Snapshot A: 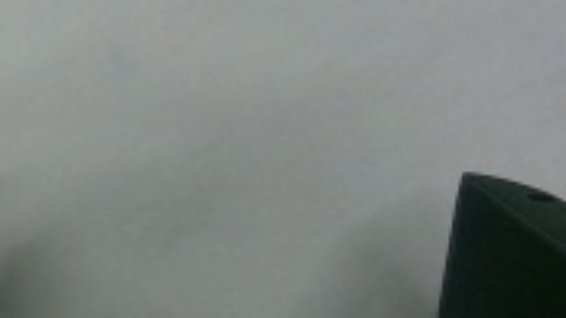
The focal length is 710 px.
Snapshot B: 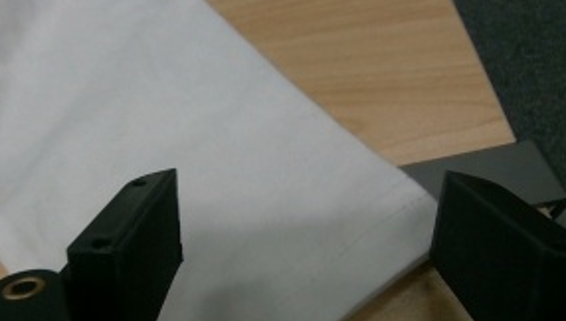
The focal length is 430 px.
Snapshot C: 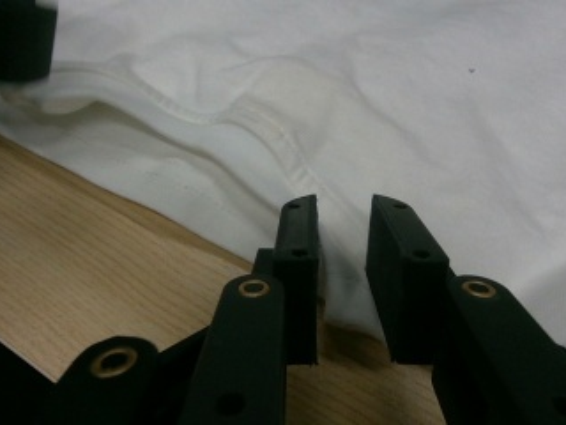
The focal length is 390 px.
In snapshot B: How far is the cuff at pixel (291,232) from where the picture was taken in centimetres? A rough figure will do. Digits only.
12
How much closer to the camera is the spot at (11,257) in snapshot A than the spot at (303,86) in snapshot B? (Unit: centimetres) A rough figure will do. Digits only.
5
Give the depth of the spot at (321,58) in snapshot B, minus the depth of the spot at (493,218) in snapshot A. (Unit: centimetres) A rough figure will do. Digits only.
7
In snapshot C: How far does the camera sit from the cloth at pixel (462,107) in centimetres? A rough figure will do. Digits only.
15
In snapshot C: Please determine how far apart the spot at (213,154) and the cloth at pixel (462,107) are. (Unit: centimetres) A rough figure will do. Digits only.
10
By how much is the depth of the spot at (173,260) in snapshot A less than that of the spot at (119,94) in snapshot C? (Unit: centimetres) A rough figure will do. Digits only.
3
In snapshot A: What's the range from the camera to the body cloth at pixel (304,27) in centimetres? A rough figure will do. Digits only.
14
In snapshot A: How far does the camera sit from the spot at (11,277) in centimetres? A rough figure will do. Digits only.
10
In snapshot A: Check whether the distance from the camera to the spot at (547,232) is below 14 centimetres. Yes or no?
yes
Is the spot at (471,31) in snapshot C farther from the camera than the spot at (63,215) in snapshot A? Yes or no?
yes
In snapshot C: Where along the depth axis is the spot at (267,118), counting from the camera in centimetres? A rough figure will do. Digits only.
14
